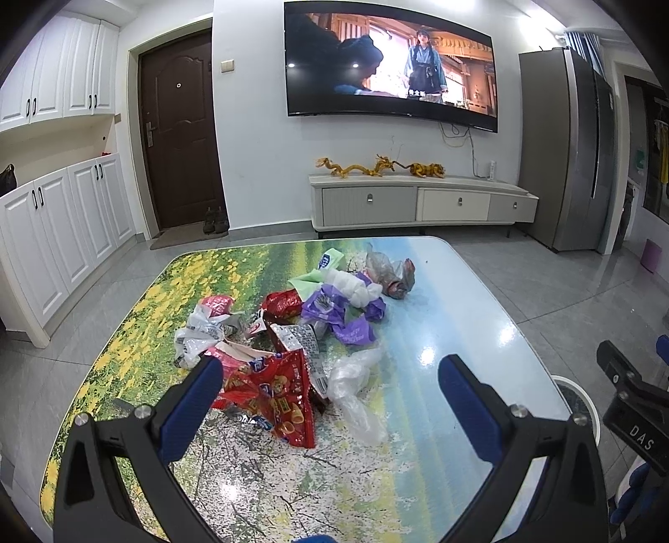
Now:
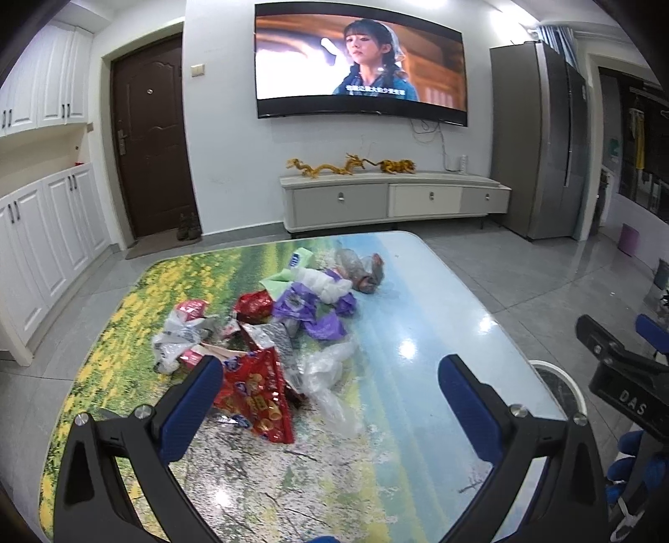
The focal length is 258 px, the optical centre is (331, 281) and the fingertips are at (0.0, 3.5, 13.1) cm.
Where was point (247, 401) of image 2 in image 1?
[271, 403]
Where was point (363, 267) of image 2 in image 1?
[394, 272]
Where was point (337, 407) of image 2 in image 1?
[362, 414]
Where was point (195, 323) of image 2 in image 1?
[220, 320]
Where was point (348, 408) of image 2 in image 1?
[372, 415]
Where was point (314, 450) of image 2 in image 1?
[334, 456]
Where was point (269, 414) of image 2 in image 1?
[292, 417]
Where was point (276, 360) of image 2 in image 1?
[303, 363]
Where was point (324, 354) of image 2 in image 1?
[351, 359]
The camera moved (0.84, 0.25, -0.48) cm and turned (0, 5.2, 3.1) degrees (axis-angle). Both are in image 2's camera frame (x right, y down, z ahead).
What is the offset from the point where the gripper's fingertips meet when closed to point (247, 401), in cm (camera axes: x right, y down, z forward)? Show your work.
Same point in image 1: (271, 403)
Lens distortion: too large to triangulate
Depth ≈ 18.0 cm
Right of the camera ≈ -6.6 cm
Down from the camera ≈ 9.5 cm
From the fingertips = (right, down, depth) - fingertips = (-6.6, 9.5, 18.0) - (0.0, 3.5, 13.1) = (-6.6, 6.0, 4.9) cm
Between the fingers? no
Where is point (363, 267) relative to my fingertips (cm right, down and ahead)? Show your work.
Same point in image 1: (394, 272)
Lens distortion: small
Corrected for the turn = (394, 272) rotated by (0, -5.2, -3.1) degrees = (369, 269)
Disparity in x = 369 - 363 = 6 px, too small to triangulate
Depth ≈ 34.6 cm
Right of the camera = (x - centre x) * depth / focal length = (363 - 331) * 34.6 / 258 = 4.3 cm
Down from the camera = (y - centre y) * depth / focal length = (267 - 281) * 34.6 / 258 = -1.9 cm
From the fingertips = (right, down, depth) - fingertips = (4.3, -1.9, 34.6) - (0.0, 3.5, 13.1) = (4.3, -5.4, 21.5) cm
Between the fingers? no
